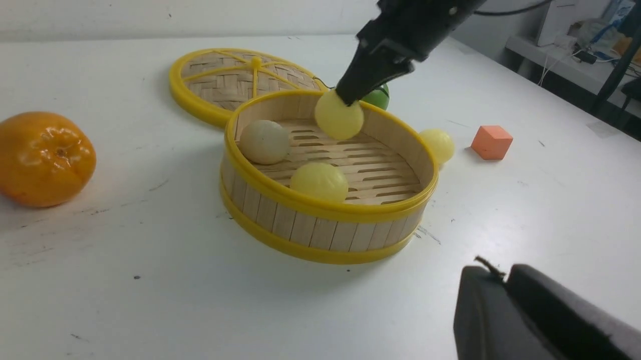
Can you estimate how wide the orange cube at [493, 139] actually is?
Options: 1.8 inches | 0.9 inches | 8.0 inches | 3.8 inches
1.8 inches
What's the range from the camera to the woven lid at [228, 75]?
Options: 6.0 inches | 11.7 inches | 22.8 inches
22.8 inches
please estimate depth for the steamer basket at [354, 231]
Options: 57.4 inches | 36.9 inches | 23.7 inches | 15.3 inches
15.3 inches
